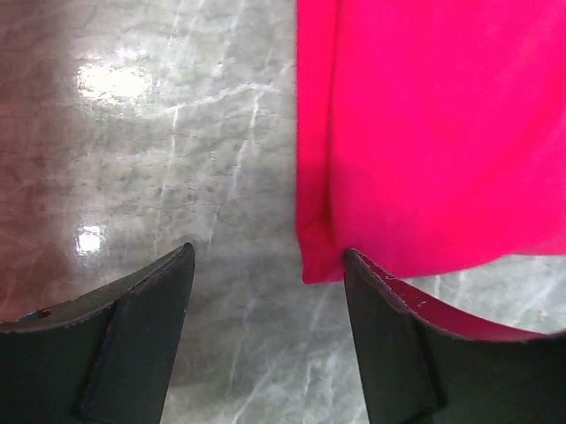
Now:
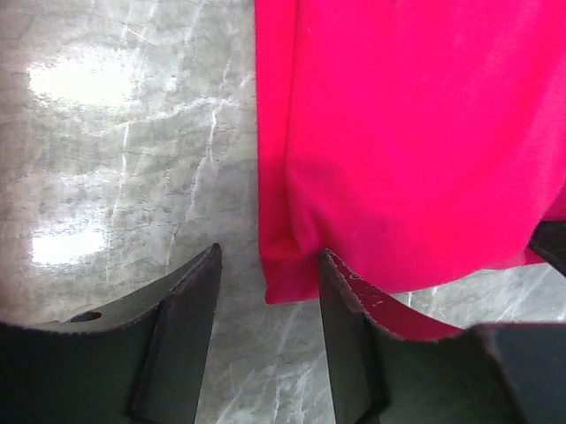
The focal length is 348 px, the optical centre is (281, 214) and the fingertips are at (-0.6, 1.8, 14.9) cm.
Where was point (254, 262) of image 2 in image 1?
[290, 242]
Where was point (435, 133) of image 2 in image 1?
[465, 121]
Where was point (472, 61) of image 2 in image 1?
[503, 50]
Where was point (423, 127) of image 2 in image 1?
[453, 115]
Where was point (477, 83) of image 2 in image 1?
[509, 72]
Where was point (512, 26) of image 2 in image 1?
[544, 15]
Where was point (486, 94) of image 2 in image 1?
[517, 84]
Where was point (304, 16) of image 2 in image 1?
[343, 5]
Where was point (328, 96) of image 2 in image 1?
[364, 83]
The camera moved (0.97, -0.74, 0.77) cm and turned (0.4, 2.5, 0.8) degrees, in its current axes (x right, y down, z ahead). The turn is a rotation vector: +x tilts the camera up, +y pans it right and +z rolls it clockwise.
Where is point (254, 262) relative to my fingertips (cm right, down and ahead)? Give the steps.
In image 1: (290, 242)
Lens distortion: small
Without the rotation = (290, 242) rotated by (-0.4, -2.5, -0.8) degrees = (275, 244)
Shift in x = 275 - 254 = 21 px
Pixels from centre = 275 - 281 = -6 px
Depth = (focal length * move right - pixels from centre * move ahead) / shift = (348 * 0.97 - (-6) * 0.77) / 21 = (337.56 - (-4.62)) / 21 = 342.18 / 21 = 16.3 cm
Right of the camera = (x - centre x) * depth / focal length = (254 - 281) * 16.3 / 348 = -1.3 cm
Down from the camera = (y - centre y) * depth / focal length = (262 - 214) * 16.3 / 348 = 2.2 cm
From the fingertips = (right, down, depth) - fingertips = (-1.3, 2.2, 16.3) - (-0.6, 1.8, 14.9) = (-0.7, 0.4, 1.4) cm
Between the fingers? maybe
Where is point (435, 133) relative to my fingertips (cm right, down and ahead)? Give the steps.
In image 1: (465, 121)
Lens distortion: small, but the parallax is too slight for a reliable depth
Depth by eye ~ 17.4 cm
Right of the camera = (x - centre x) * depth / focal length = (435 - 281) * 17.4 / 348 = 7.7 cm
Down from the camera = (y - centre y) * depth / focal length = (133 - 214) * 17.4 / 348 = -4.0 cm
From the fingertips = (right, down, depth) - fingertips = (7.7, -4.0, 17.4) - (-0.6, 1.8, 14.9) = (8.3, -5.8, 2.5) cm
Between the fingers? no
